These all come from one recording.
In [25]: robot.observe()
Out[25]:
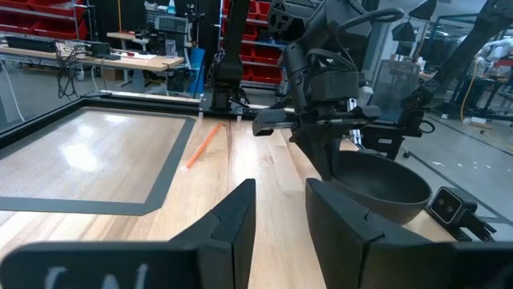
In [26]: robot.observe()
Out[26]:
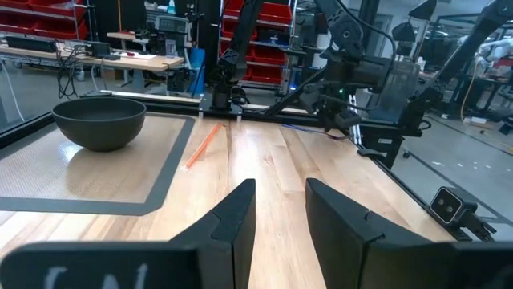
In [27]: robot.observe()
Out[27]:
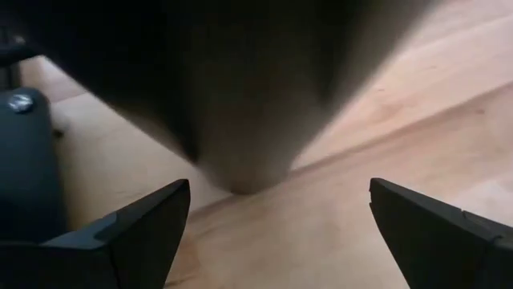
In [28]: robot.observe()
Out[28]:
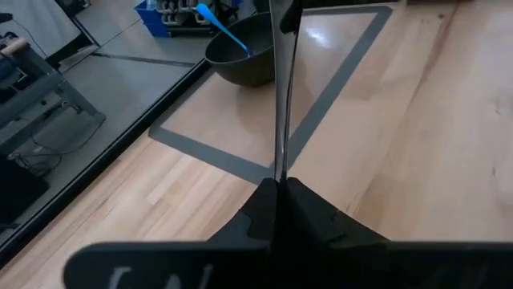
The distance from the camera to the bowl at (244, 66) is 376 millimeters.
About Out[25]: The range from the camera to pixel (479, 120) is 4364 millimeters.
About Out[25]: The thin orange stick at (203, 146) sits 554 millimeters from the camera.
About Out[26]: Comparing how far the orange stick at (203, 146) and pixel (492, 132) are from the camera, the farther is pixel (492, 132).
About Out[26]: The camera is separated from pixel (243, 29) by 650 millimeters.
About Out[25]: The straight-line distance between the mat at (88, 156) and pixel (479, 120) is 5659 millimeters.
